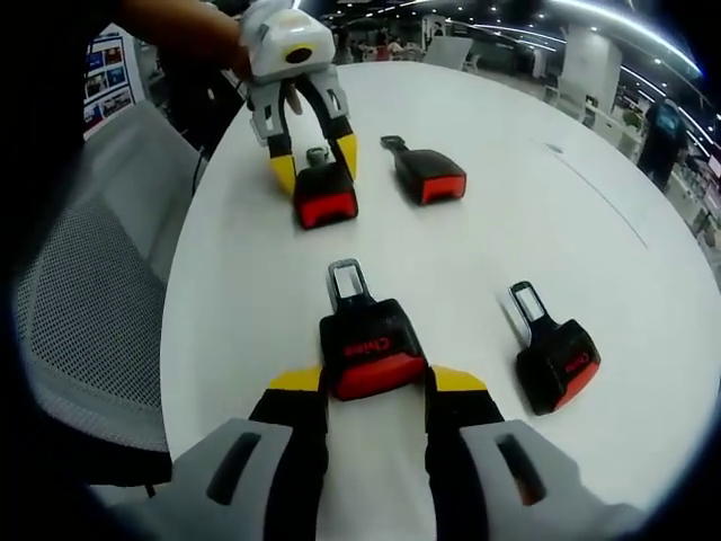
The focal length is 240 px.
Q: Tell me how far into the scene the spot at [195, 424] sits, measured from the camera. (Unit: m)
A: 0.097 m
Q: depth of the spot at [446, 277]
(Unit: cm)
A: 15.7 cm
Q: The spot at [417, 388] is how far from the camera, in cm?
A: 11.5 cm
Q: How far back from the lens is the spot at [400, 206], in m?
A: 0.205 m
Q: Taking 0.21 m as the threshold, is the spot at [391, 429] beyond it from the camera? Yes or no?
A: no
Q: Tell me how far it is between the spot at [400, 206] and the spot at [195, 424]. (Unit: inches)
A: 9.2 in
